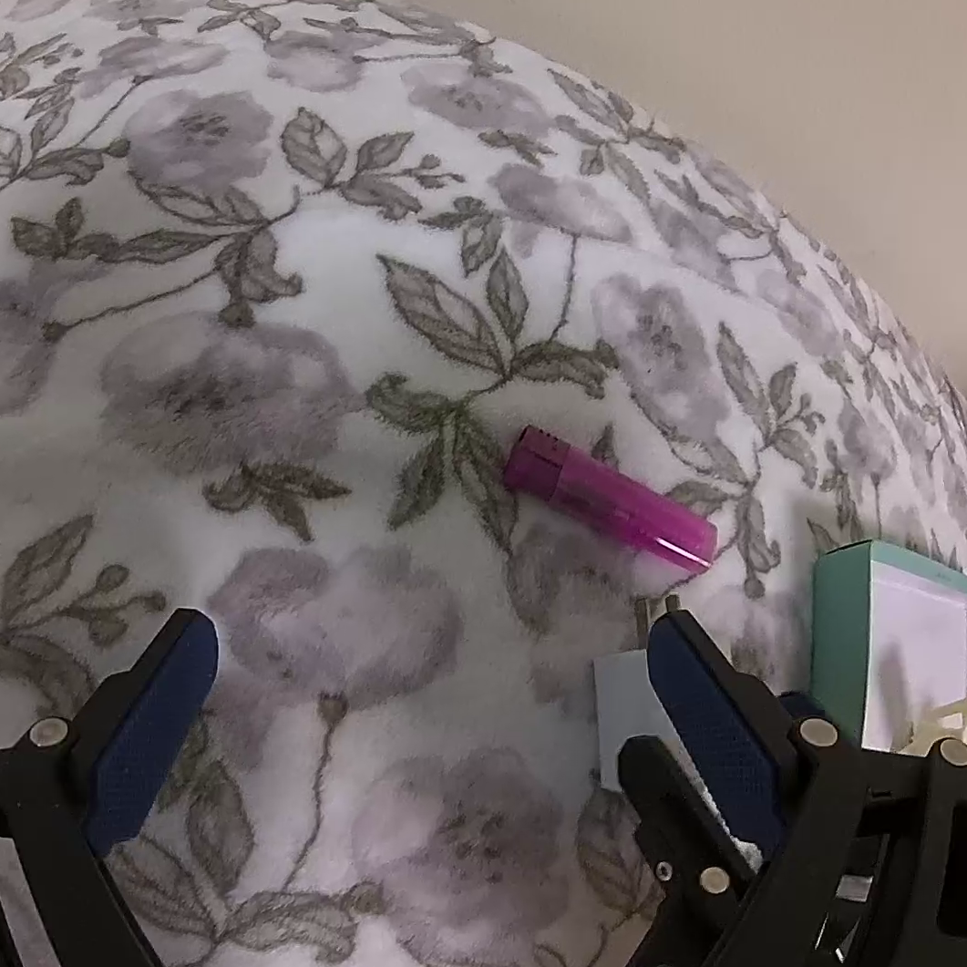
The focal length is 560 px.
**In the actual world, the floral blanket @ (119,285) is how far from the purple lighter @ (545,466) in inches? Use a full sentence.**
From the floral blanket @ (119,285) to the purple lighter @ (545,466) it is 5.7 in.

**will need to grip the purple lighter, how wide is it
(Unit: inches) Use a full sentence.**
The estimated width of the purple lighter is 0.7 in.

